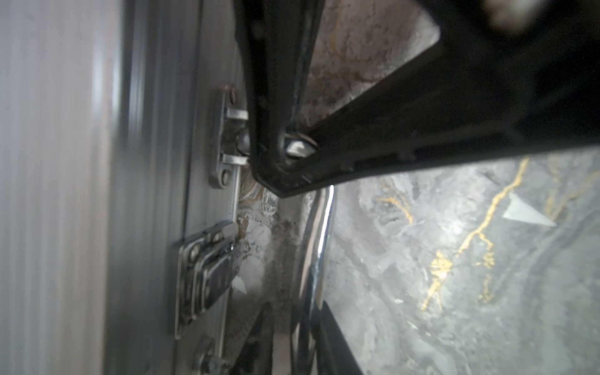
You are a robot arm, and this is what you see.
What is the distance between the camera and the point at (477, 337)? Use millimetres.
The camera is 92 mm from the point at (477, 337).

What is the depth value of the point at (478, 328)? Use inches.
Somewhere near 3.6 in.

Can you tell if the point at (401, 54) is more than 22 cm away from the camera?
No.

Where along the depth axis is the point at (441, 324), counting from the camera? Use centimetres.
Somewhere near 9.4 cm.

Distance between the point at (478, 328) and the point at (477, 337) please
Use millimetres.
My estimate is 4 mm.

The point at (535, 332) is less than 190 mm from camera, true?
Yes.

